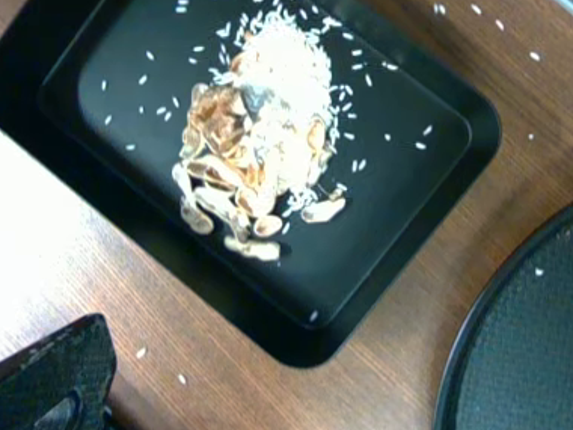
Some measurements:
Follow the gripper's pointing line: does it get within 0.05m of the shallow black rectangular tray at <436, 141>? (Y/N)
N
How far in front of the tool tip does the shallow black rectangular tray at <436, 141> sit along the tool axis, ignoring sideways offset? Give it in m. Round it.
About 0.21m
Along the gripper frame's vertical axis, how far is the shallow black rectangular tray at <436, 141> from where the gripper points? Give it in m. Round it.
0.05m down
